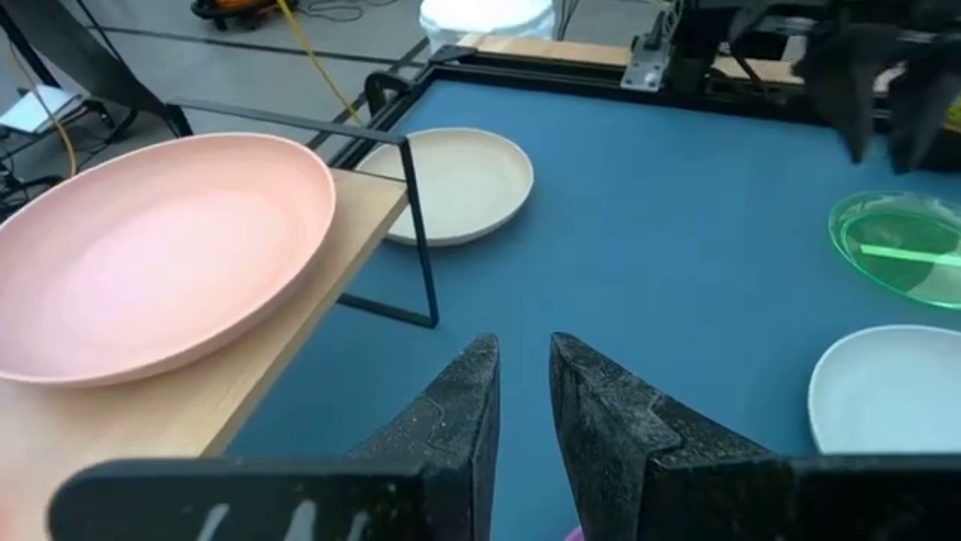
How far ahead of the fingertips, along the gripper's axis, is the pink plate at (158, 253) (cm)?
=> approx. 18.7 cm
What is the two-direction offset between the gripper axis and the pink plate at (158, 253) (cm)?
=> left 21.2 cm, down 3.3 cm
